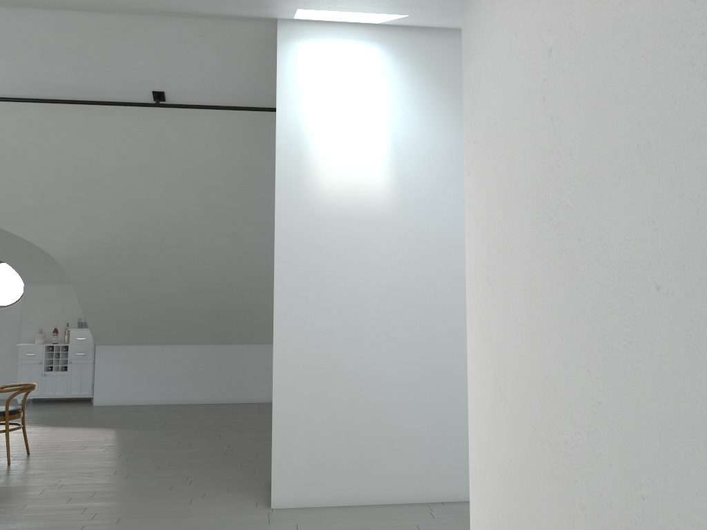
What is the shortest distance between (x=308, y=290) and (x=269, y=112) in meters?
2.46

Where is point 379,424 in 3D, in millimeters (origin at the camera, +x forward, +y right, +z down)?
(4745, 201, 1376)

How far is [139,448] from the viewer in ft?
21.4

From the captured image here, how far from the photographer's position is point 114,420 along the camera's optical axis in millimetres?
8103

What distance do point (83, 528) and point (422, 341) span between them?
275 centimetres

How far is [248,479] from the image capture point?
17.6ft

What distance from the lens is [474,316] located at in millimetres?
1949

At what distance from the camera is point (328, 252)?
15.8ft

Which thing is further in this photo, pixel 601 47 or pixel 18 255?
pixel 18 255

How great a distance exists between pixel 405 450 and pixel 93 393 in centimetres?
664

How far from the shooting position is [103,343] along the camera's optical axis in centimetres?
936

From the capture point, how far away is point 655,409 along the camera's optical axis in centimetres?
101

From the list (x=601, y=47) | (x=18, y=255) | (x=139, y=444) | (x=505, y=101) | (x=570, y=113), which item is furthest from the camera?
(x=18, y=255)

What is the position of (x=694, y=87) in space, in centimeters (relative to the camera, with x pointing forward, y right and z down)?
(92, 51, -24)

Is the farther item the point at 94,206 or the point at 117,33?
the point at 94,206

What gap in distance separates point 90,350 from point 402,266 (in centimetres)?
665

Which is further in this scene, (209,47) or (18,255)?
(18,255)

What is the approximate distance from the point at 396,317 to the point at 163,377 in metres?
5.85

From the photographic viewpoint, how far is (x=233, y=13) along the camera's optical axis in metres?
4.51

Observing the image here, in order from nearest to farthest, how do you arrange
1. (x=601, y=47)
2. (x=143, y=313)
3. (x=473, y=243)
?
(x=601, y=47), (x=473, y=243), (x=143, y=313)

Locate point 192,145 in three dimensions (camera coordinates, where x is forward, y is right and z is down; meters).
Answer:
(6.68, -1.76, -1.11)

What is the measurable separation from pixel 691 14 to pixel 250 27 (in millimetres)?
5283

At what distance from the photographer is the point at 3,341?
32.9ft
